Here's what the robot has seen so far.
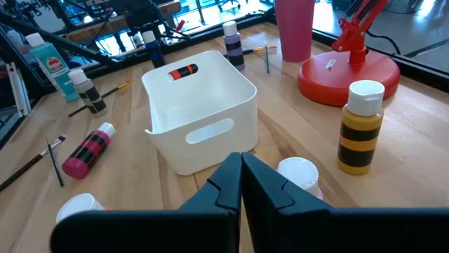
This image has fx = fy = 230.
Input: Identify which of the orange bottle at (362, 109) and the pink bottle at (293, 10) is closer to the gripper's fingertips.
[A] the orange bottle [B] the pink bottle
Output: [A]
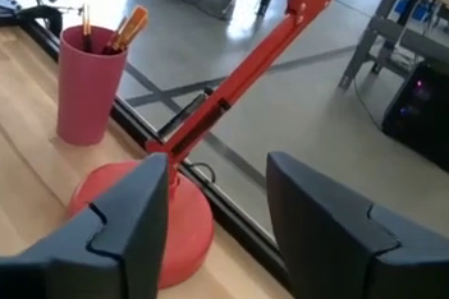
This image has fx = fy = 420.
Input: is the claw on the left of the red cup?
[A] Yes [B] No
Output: [B]
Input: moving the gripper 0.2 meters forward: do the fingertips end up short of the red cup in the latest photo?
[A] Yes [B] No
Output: [A]
